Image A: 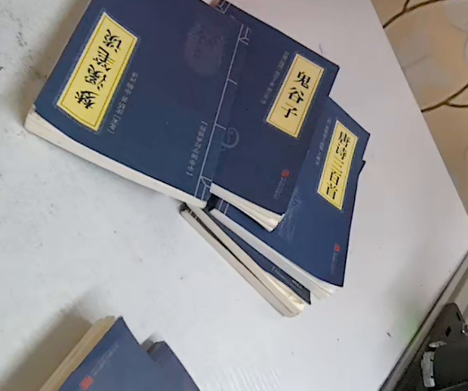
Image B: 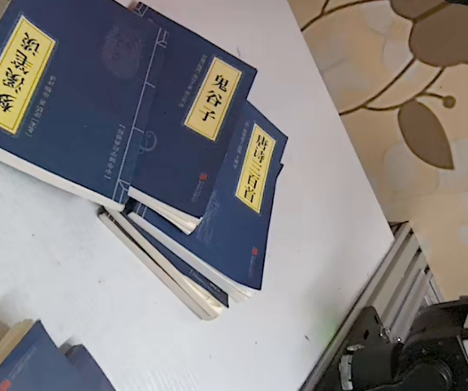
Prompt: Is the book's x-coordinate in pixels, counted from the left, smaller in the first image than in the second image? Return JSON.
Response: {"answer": "no"}

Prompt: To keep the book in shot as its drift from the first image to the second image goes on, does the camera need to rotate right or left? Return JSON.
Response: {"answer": "left"}

